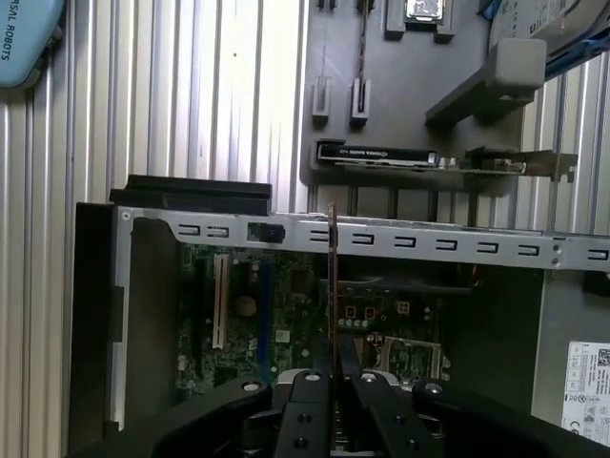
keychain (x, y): keychain not found
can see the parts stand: yes
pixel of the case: 429,244
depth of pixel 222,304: 346 millimetres
